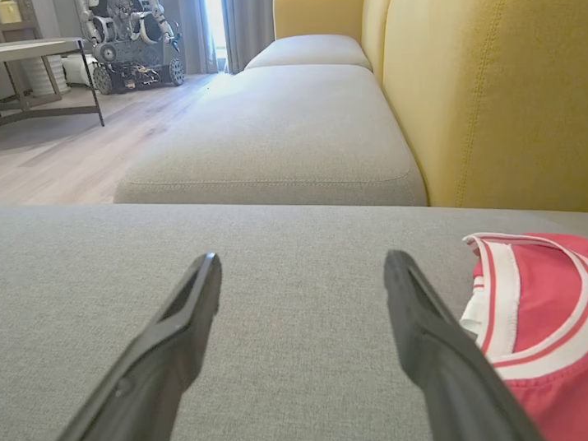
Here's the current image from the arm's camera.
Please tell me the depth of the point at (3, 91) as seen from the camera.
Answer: 2.62 m
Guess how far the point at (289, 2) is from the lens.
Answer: 2.75 m
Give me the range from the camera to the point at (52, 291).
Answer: 0.36 m
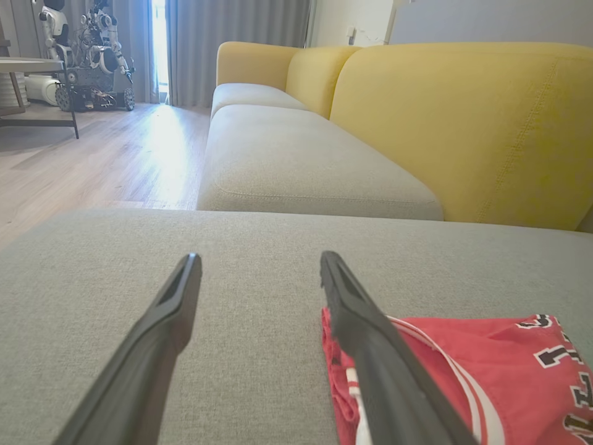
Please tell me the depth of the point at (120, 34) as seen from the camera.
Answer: 2.93 m
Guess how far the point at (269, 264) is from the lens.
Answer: 0.33 m
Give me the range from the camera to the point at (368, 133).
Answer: 1.21 m
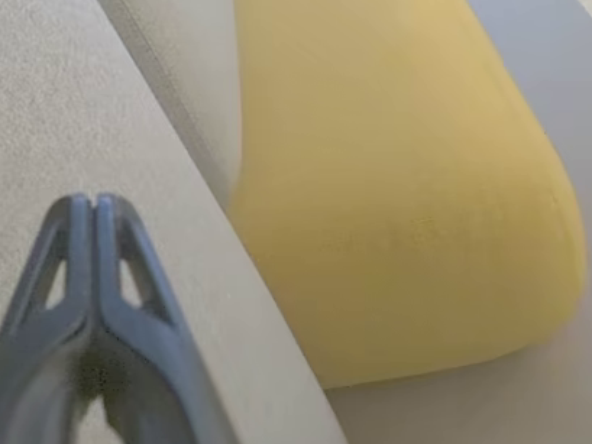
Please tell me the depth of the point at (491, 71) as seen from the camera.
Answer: 0.99 m
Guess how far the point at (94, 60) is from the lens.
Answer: 0.38 m
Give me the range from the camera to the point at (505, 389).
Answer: 1.02 m
